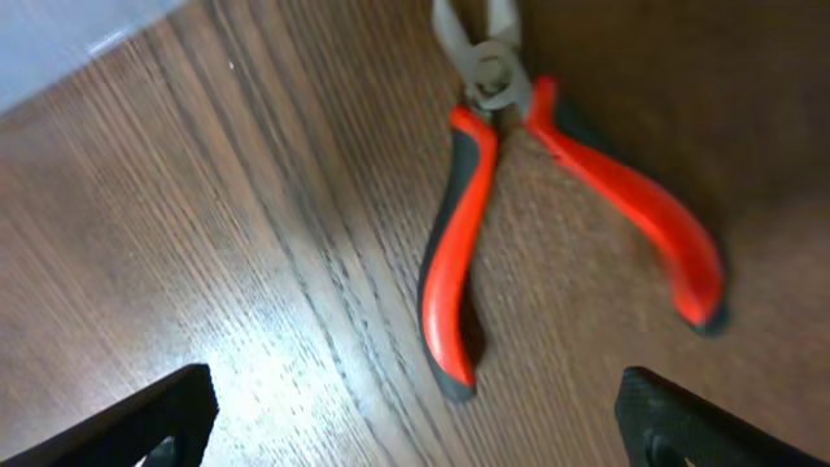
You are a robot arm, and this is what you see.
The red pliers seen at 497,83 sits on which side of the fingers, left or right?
right

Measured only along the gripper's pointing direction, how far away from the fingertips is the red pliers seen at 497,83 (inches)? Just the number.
1.4

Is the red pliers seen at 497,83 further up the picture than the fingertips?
yes

